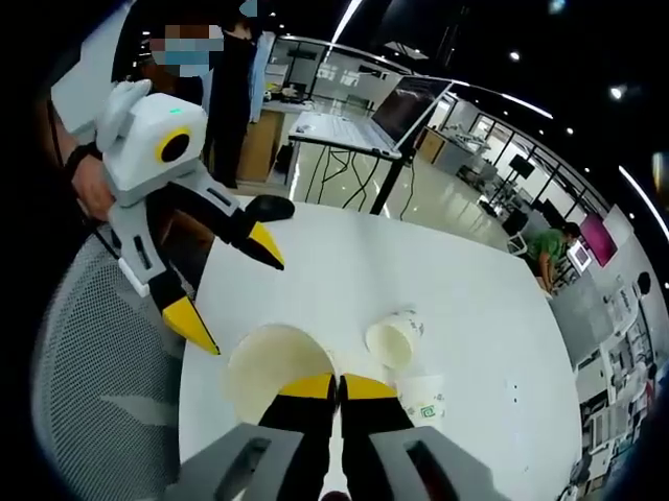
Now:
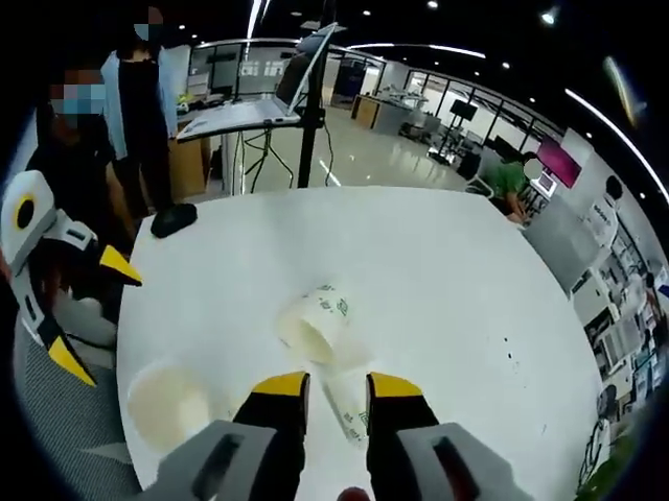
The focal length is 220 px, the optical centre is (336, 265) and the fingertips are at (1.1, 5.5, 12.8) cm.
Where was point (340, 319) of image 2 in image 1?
[418, 338]
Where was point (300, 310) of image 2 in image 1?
[396, 324]
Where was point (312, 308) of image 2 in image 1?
[402, 324]
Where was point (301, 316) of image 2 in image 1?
[396, 328]
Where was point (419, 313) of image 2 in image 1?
[462, 348]
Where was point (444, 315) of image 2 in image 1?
[478, 355]
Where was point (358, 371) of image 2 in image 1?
[415, 379]
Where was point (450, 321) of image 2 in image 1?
[480, 361]
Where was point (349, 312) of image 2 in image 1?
[423, 334]
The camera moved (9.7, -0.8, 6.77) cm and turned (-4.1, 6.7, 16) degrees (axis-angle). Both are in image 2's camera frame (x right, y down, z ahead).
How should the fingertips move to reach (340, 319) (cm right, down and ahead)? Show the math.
Match in image 1: (418, 338)
Lens distortion: too large to triangulate
Depth ≈ 22.5 cm
Right of the camera = (x - centre x) · depth / focal length = (340 - 336) · 22.5 / 220 = 0.4 cm
Down from the camera = (y - centre y) · depth / focal length = (319 - 265) · 22.5 / 220 = 5.5 cm
Offset = (right, down, depth) - fingertips = (0.4, 5.5, 22.5) - (1.1, 5.5, 12.8) = (-0.7, 0.0, 9.7) cm
Would closing now pinch that exact spot? no
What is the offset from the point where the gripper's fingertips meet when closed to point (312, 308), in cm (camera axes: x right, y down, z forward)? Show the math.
Match in image 1: (402, 324)
Lens distortion: too large to triangulate
Depth ≈ 21.5 cm
Right of the camera = (x - centre x) · depth / focal length = (312 - 336) · 21.5 / 220 = -2.3 cm
Down from the camera = (y - centre y) · depth / focal length = (308 - 265) · 21.5 / 220 = 4.2 cm
Offset = (right, down, depth) - fingertips = (-2.3, 4.2, 21.5) - (1.1, 5.5, 12.8) = (-3.4, -1.3, 8.7) cm
Would closing now pinch that exact spot? no
